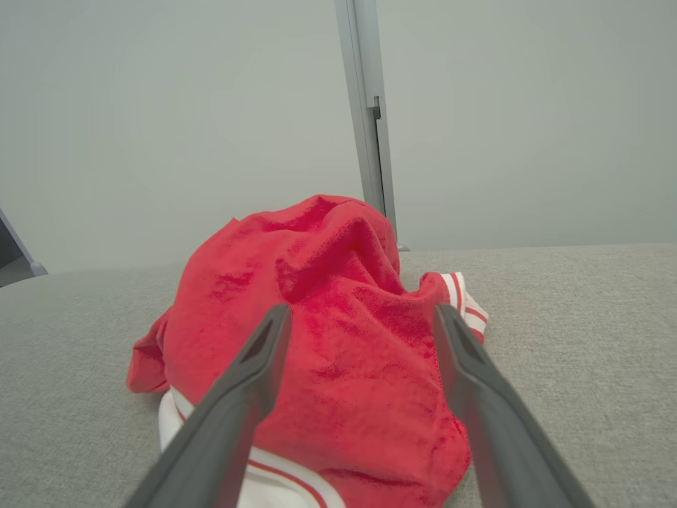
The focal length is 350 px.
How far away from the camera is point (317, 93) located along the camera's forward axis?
61.4cm

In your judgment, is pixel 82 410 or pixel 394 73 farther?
pixel 394 73

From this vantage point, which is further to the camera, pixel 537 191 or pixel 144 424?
pixel 537 191

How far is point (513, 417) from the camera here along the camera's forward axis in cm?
6.4

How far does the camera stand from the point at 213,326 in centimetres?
15.4

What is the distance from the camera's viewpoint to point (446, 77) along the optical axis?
0.539m

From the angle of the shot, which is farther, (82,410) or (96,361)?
(96,361)

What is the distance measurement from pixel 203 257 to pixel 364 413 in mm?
111

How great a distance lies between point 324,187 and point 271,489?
586 millimetres

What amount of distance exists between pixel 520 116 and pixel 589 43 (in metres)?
0.120

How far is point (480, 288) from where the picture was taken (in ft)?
0.907

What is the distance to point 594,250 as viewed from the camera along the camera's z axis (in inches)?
12.50

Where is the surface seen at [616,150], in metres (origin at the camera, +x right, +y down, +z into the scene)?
(0.421, -0.157, 0.510)

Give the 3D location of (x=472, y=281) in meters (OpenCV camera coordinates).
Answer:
(0.113, 0.023, 0.288)

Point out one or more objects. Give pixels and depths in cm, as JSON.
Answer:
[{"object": "pale wall", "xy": [575, 105], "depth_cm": 50.2}, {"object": "metal post", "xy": [366, 105], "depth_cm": 60.3}]

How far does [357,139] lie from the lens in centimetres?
62.9

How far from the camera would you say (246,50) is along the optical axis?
61.2cm

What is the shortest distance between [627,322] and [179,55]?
2.446ft
